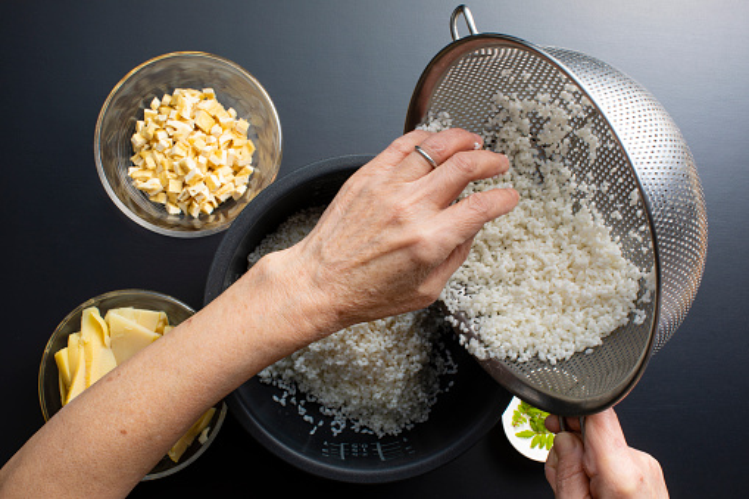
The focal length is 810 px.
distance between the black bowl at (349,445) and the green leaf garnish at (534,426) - 164 millimetres
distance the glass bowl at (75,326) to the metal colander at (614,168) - 432 millimetres
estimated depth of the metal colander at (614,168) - 523 millimetres
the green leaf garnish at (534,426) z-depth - 673 millimetres
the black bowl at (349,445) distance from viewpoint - 612 millimetres
